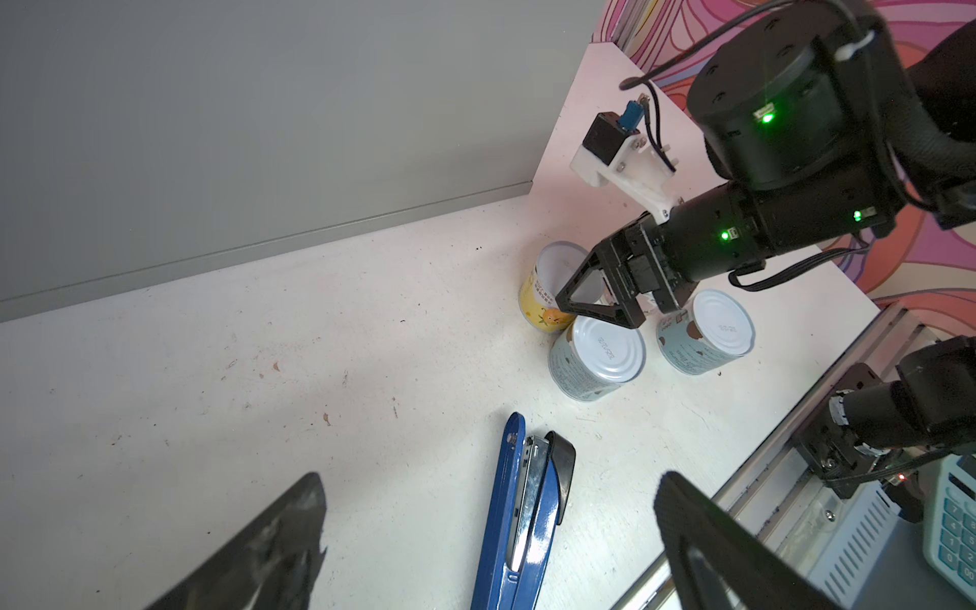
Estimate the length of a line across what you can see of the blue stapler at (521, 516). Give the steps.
True span ≈ 5.8 cm
Opposite edges: (488, 510), (560, 523)
Span in pixels = √((560 - 488)² + (523 - 510)²) = 73 px
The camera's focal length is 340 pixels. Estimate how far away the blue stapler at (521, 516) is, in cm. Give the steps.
Depth = focal length × true span / span in pixels = 340 × 5.8 / 73 = 27.0 cm
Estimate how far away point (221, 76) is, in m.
0.21
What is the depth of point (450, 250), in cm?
40.4
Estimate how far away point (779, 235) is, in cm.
21.1
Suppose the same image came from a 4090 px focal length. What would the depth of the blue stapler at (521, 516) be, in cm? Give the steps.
Depth = focal length × true span / span in pixels = 4090 × 5.8 / 73 = 325.0 cm
